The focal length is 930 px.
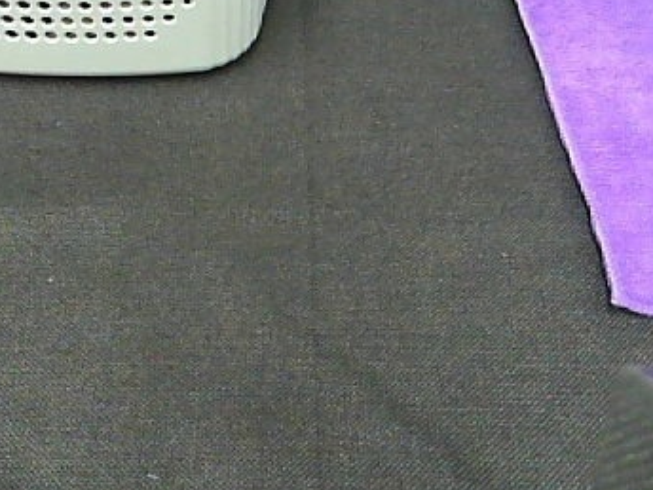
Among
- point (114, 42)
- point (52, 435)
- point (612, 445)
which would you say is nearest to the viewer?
point (612, 445)

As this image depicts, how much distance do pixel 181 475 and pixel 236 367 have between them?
0.052 metres

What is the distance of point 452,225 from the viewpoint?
452mm

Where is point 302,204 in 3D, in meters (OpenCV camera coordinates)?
(-0.011, -0.020, 0.454)

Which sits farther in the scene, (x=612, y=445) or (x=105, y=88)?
(x=105, y=88)

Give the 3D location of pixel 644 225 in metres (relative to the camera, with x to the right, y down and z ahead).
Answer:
(0.147, -0.010, 0.457)

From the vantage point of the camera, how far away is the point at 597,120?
496 mm

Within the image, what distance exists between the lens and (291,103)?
49.4cm

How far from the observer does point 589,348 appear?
0.417 m

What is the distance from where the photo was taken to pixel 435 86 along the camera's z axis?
0.506 metres

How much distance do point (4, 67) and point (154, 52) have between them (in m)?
0.083

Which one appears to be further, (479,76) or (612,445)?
(479,76)

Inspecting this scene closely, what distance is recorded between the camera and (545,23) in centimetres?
53.9

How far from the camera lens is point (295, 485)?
37.1 cm

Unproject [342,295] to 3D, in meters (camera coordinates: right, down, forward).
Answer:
(0.007, 0.022, 0.425)

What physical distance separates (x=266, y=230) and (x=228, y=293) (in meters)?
0.039

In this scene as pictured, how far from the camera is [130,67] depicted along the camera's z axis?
0.484 m

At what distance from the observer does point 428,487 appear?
0.375 meters

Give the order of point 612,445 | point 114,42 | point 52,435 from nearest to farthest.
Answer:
point 612,445
point 52,435
point 114,42

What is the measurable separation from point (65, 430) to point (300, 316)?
0.111 metres

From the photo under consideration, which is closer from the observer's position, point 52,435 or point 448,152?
point 52,435

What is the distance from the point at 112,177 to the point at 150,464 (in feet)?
0.497
